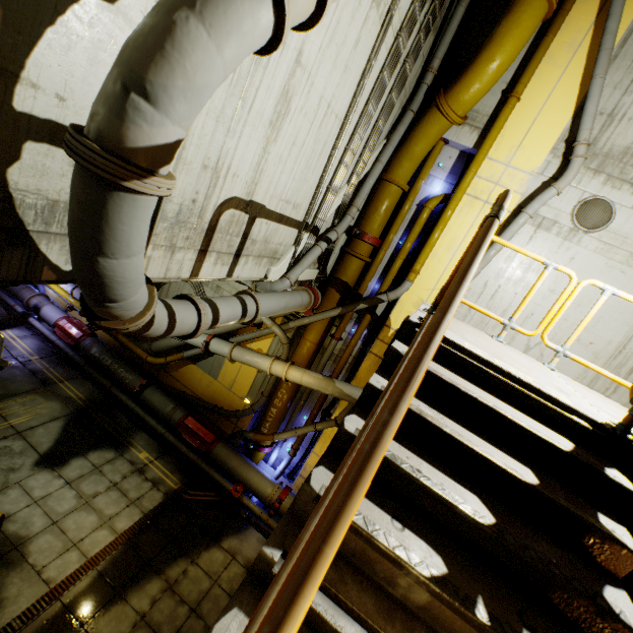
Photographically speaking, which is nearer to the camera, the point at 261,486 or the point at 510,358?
the point at 510,358

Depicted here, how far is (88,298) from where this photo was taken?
2701 millimetres

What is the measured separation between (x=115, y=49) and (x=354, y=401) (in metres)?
8.16

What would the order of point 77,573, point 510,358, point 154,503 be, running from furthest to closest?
point 154,503, point 77,573, point 510,358

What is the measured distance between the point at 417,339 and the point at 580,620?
6.25 feet

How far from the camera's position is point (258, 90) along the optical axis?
4054 millimetres

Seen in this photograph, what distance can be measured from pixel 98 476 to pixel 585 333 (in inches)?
520

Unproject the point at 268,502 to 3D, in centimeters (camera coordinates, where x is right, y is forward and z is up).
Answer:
(-149, 1013, -579)

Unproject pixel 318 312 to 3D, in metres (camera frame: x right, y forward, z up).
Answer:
(0.06, 10.00, 0.12)

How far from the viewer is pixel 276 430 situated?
446 inches

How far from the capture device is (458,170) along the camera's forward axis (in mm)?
8807

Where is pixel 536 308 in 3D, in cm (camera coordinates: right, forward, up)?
(550, 813, 20)

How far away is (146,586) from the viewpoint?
7332mm

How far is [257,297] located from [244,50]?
4.01 meters

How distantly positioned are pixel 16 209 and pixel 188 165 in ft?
5.65

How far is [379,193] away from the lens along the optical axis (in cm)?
894

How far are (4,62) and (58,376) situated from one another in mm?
12323

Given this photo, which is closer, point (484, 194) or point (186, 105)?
point (186, 105)

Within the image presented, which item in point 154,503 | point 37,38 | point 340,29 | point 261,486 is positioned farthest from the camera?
point 261,486

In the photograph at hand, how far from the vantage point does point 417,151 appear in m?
8.43

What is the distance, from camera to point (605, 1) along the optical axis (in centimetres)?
704

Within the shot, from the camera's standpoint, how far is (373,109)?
22.0ft
